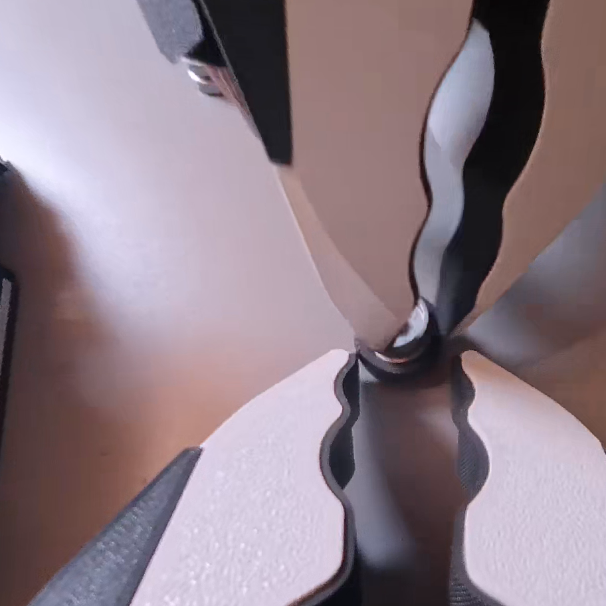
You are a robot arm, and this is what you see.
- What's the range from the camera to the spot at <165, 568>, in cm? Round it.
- approx. 7 cm
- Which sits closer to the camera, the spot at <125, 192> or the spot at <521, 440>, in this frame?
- the spot at <521, 440>
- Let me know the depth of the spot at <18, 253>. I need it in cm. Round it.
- approx. 19 cm
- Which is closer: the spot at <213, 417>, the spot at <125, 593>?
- the spot at <125, 593>
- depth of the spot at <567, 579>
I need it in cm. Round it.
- approx. 6 cm
